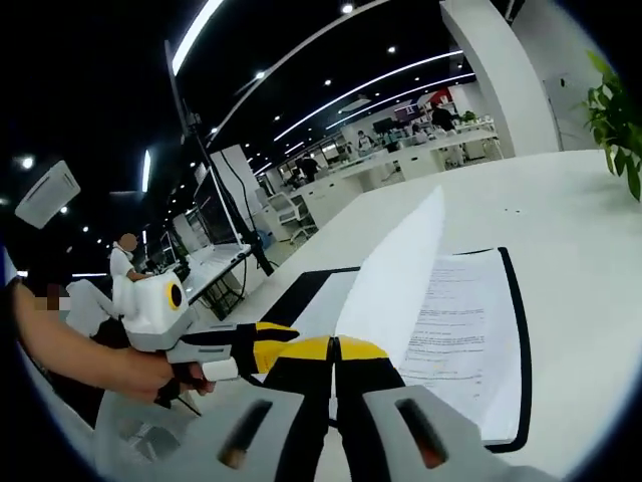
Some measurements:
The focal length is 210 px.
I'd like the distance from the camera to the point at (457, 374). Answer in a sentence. The picture puts the point at (457, 374) at a depth of 15.6 cm.
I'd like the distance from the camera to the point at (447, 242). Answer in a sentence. The picture puts the point at (447, 242) at a depth of 38.8 cm.
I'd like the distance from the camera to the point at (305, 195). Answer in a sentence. The picture puts the point at (305, 195) at a depth of 295.1 cm.
